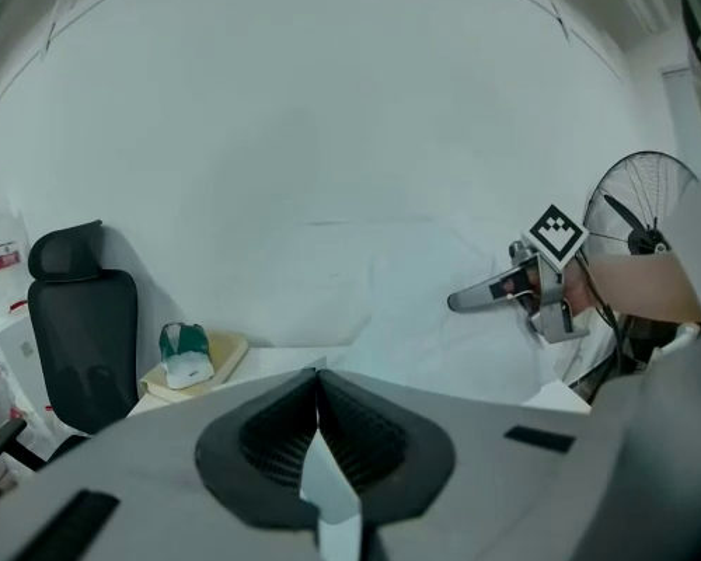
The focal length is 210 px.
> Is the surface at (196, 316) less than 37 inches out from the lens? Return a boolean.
True
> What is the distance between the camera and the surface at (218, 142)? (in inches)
15.3 inches.
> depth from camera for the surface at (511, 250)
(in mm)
277 millimetres.
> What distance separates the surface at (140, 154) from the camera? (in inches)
13.5 inches.
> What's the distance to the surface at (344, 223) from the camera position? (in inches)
20.0 inches.
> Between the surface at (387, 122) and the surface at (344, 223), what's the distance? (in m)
0.281 metres.
